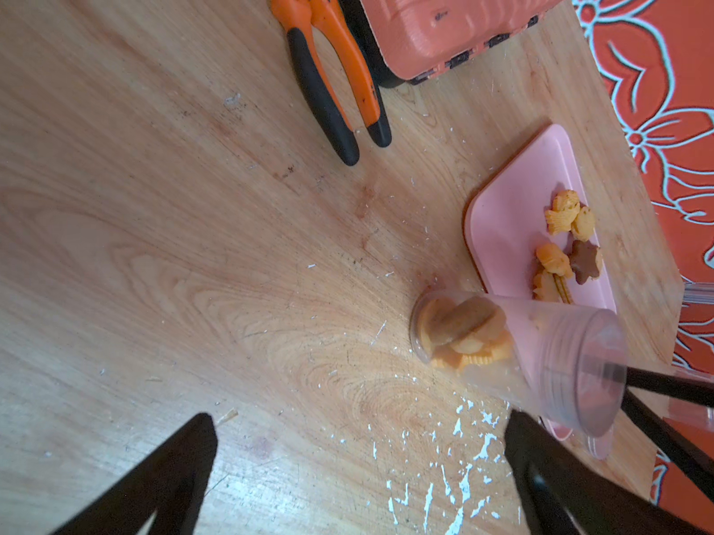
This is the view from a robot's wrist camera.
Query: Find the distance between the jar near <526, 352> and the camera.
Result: ~178 mm
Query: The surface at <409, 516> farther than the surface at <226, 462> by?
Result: ~74 mm
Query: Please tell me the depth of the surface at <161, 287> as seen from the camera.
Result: ~159 mm
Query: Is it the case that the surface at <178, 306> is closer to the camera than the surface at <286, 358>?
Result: yes
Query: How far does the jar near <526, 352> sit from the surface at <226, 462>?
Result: ~186 mm
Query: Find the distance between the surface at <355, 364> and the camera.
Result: ~223 mm
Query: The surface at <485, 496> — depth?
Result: ~303 mm
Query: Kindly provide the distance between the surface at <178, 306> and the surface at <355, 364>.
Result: ~122 mm
